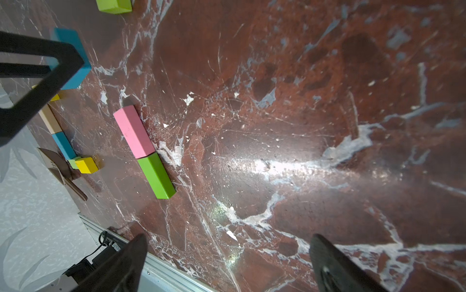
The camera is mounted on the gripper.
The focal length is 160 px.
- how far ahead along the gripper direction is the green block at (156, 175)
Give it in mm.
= 112
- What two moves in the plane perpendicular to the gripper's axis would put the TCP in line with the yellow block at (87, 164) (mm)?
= left: 293, down: 95
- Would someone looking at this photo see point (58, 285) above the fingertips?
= no
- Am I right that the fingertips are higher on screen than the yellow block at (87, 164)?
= no
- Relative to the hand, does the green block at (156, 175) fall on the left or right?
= left
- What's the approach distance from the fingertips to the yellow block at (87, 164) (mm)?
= 223
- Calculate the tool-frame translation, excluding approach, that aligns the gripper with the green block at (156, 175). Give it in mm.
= left: 94, down: 39
